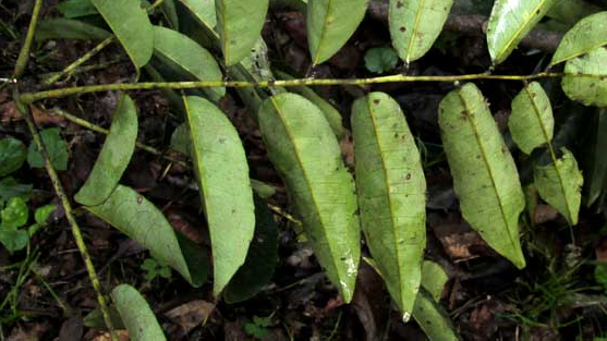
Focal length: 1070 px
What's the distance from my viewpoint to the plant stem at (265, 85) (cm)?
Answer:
39.8
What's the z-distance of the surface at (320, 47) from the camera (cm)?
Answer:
39.3
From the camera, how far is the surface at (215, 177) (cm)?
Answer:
38.6
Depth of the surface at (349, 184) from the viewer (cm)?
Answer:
38.9
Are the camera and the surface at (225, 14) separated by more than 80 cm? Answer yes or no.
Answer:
no
